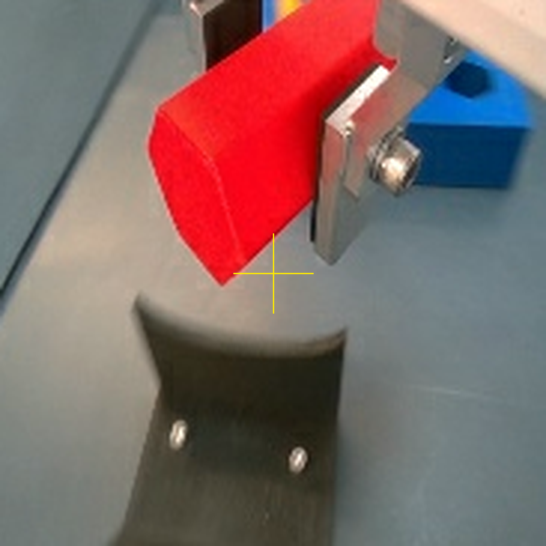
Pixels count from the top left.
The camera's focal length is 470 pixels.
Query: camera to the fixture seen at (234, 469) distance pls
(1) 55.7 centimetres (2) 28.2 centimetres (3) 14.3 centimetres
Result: 2
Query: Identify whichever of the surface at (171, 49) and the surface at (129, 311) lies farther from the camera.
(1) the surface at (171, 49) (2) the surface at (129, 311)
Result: 1
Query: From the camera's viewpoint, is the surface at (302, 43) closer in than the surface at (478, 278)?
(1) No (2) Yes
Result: 2
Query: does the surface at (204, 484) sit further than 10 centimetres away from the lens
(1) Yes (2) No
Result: 1
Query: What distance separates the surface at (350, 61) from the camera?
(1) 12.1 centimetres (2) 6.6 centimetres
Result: 1
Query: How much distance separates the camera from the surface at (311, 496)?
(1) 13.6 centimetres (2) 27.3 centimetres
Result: 2
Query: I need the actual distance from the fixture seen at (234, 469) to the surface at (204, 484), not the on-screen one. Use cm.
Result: 1.9 centimetres
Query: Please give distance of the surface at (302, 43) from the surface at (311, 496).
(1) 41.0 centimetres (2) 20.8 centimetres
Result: 2
